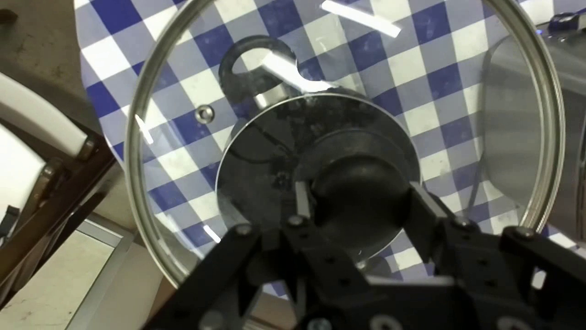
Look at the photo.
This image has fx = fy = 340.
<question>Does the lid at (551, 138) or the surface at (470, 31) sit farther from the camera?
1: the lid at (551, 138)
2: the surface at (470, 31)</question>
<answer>2</answer>
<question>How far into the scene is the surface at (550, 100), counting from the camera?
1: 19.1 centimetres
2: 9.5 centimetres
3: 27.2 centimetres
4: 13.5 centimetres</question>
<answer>1</answer>
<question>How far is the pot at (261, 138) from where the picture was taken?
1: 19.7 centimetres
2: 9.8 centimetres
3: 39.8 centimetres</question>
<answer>1</answer>
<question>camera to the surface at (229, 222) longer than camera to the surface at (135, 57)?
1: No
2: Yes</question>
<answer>1</answer>
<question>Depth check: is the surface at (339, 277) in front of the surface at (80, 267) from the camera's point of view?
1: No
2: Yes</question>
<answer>2</answer>
